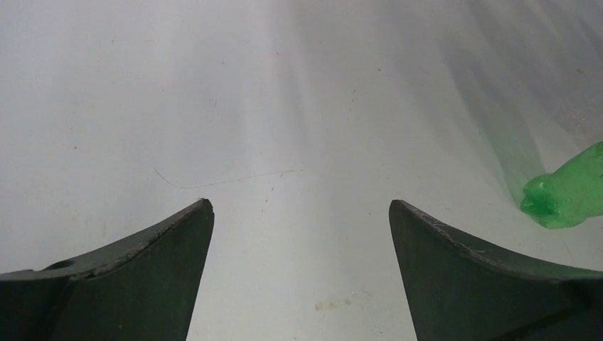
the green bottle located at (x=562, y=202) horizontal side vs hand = Right.
